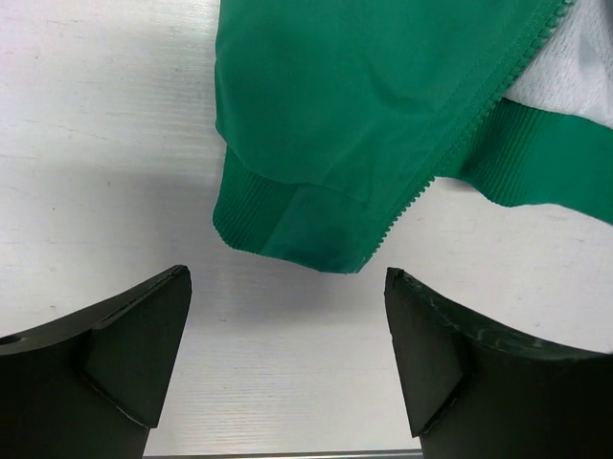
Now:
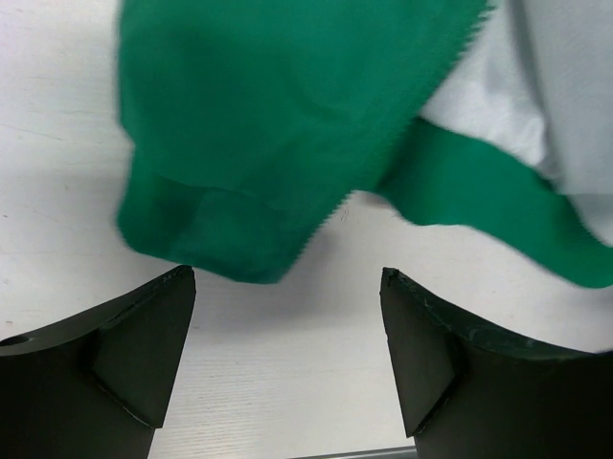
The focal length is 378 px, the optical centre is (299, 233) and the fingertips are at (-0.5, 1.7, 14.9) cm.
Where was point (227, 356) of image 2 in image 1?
[251, 348]
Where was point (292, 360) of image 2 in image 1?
[314, 355]
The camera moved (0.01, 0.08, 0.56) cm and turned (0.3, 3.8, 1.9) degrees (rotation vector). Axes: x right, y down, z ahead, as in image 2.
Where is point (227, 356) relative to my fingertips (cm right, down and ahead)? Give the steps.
In image 1: (251, 348)
Lens distortion: small
With the camera's turn undone = (251, 348) rotated by (-0.3, -3.8, -1.9) degrees = (229, 353)
Shift in y = 353 - 356 = -3 px, too small to triangulate
Depth ≈ 21.6 cm
Right of the camera = (x - centre x) * depth / focal length = (227 - 299) * 21.6 / 378 = -4.1 cm
Down from the camera = (y - centre y) * depth / focal length = (356 - 233) * 21.6 / 378 = 7.0 cm
Offset = (right, down, depth) - fingertips = (-4.1, 7.0, 21.6) - (-0.5, 1.7, 14.9) = (-3.6, 5.3, 6.7) cm
Between the fingers? no
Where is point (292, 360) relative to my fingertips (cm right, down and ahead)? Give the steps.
In image 1: (314, 355)
Lens distortion: small
With the camera's turn undone = (314, 355) rotated by (-0.3, -3.8, -1.9) degrees = (293, 357)
Shift in y = 357 - 360 = -3 px, too small to triangulate
Depth ≈ 22.7 cm
Right of the camera = (x - centre x) * depth / focal length = (292 - 299) * 22.7 / 378 = -0.4 cm
Down from the camera = (y - centre y) * depth / focal length = (360 - 233) * 22.7 / 378 = 7.6 cm
Offset = (right, down, depth) - fingertips = (-0.4, 7.6, 22.7) - (-0.5, 1.7, 14.9) = (0.1, 5.9, 7.8) cm
Between the fingers? no
